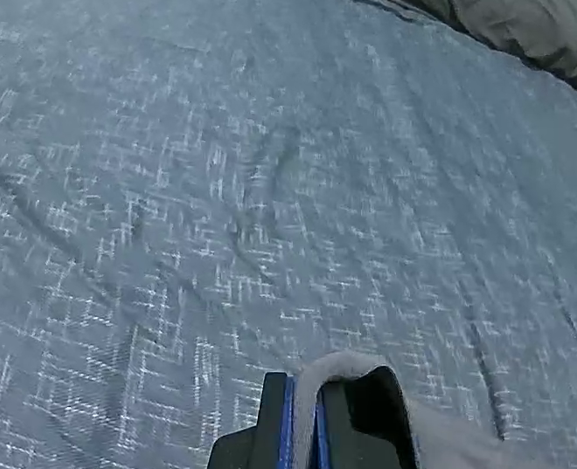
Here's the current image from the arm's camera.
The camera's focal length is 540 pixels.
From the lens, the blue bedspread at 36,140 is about 27.5 centimetres away.
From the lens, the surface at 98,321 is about 21.3 centimetres away.
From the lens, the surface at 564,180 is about 54.9 centimetres away.
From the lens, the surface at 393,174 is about 39.8 centimetres away.
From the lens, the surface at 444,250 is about 34.7 centimetres away.
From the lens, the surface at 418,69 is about 60.8 centimetres away.
